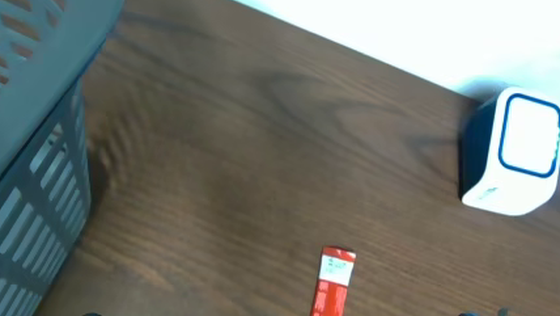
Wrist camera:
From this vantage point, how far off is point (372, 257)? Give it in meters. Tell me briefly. Its depth is about 0.442 meters.
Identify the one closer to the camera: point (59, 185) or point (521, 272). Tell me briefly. Pretty sure it's point (59, 185).
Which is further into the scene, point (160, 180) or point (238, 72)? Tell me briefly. Looks like point (238, 72).
